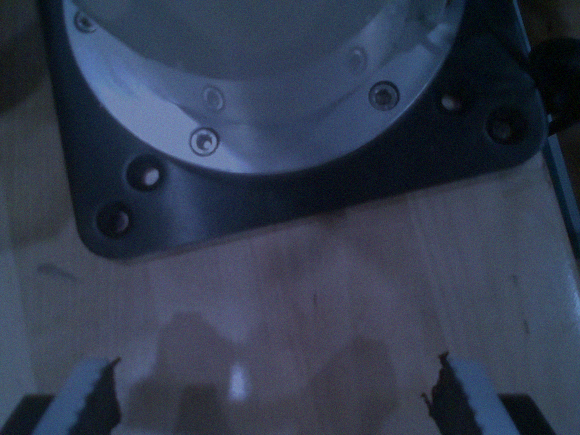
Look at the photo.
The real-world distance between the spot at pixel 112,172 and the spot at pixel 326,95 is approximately 0.071 metres.
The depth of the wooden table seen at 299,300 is 0.169 metres.
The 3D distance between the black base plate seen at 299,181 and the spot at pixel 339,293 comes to 0.036 metres.
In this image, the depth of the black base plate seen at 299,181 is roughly 0.168 metres.
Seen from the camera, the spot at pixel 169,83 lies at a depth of 0.158 metres.
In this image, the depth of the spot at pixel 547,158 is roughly 0.167 metres.
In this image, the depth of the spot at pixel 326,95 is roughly 0.155 metres.
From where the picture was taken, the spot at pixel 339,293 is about 0.168 metres away.
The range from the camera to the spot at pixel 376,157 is 0.166 metres.
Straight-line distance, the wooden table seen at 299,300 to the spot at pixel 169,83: 0.074 metres.
